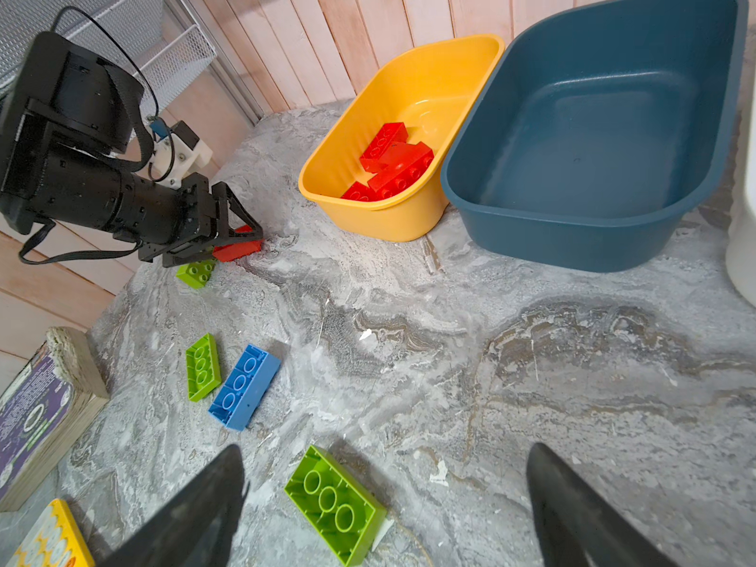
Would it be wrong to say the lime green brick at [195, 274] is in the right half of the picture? yes
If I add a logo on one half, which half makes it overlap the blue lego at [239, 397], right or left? left
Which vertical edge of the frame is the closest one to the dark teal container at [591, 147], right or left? right
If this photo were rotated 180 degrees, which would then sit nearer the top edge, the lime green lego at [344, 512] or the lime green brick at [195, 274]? the lime green lego
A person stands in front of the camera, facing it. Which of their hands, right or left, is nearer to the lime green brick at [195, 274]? right
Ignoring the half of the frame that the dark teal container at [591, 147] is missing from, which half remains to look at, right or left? right
